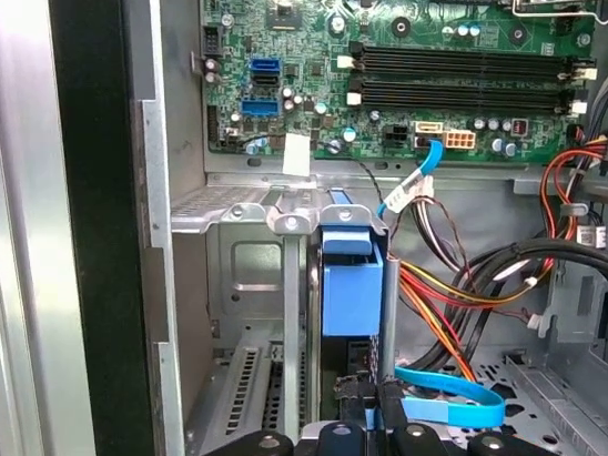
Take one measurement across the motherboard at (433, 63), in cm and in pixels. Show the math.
Physical size ≈ 24.1 cm
Edges: (201, 63), (591, 63)
Apparent size = 591 − 201 = 390 px
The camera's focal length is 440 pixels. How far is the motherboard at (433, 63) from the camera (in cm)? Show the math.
Depth = focal length × physical size ÷ apparent size = 440 × 24.1 ÷ 390 = 27.2 cm
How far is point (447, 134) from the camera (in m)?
0.275
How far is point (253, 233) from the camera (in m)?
0.306
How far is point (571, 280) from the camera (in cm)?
26.9
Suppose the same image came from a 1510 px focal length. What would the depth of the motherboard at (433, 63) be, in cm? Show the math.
Depth = focal length × physical size ÷ apparent size = 1510 × 24.1 ÷ 390 = 93.3 cm
